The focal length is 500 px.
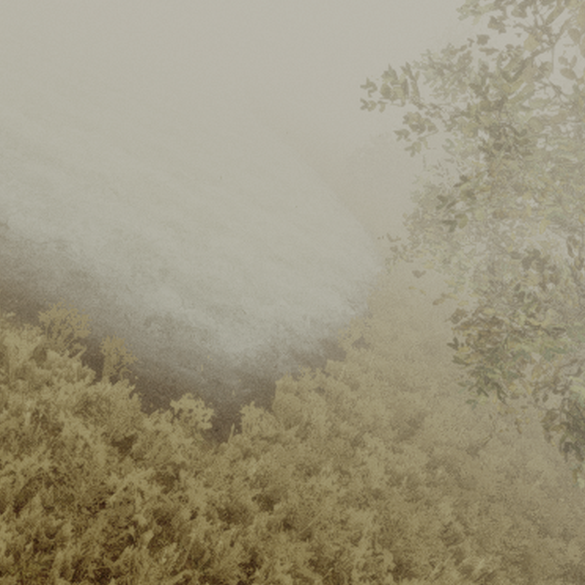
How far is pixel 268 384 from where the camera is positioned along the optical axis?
8746 millimetres

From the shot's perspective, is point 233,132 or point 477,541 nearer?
point 477,541

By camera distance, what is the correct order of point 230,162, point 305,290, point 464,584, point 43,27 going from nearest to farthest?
point 464,584, point 305,290, point 230,162, point 43,27

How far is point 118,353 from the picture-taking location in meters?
6.90

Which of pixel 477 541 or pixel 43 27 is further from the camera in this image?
pixel 43 27

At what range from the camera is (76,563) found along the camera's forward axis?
4.27 meters

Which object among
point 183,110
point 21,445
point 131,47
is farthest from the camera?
point 131,47

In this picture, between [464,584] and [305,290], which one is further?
[305,290]

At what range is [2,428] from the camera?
4.74 metres

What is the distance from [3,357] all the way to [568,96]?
8.42 meters

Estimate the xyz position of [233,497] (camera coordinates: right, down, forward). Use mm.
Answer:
(-725, 2428, 5854)

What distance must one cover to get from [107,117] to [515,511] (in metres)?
21.3

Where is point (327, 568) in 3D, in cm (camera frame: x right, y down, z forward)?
(38, 324, 594)

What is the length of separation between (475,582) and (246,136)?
1287 inches

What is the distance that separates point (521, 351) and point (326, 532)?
3674mm

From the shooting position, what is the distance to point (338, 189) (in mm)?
29313

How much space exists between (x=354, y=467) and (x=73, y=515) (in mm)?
4431

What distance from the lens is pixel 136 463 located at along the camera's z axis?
226 inches

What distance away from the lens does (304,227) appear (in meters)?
20.6

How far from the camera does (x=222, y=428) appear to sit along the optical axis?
711 cm
